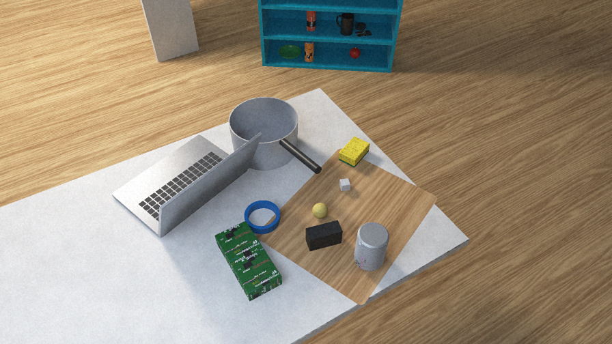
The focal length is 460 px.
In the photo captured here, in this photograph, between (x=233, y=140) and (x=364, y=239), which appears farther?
(x=233, y=140)

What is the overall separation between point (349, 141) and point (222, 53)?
5.580 ft

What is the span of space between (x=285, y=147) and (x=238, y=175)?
0.165 metres

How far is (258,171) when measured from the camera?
4.439 feet

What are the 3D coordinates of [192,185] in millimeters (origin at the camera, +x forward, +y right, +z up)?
(1067, -260, -32)

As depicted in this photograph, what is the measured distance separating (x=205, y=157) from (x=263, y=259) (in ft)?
1.348

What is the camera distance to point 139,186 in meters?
1.296

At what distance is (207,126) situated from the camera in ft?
7.862

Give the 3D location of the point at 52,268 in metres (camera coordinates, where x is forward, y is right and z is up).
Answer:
(1.135, -0.620, -0.237)

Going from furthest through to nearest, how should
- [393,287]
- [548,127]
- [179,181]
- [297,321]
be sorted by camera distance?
[548,127] → [179,181] → [393,287] → [297,321]

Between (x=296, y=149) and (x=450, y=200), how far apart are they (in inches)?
43.35

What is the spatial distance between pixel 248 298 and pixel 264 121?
60.0cm

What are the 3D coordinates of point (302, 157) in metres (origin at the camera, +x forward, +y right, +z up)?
(1.210, -0.010, 0.038)

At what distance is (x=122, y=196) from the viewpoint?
4.170 feet

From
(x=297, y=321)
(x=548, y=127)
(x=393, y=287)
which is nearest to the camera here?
(x=297, y=321)

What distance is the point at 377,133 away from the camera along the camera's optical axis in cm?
237.2

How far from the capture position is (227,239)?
45.21 inches

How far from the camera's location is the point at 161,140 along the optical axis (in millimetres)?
2323

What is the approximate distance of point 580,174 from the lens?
219.6cm

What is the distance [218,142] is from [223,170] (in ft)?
0.955

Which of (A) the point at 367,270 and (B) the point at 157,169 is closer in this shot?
(A) the point at 367,270

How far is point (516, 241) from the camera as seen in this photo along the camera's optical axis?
194.0cm
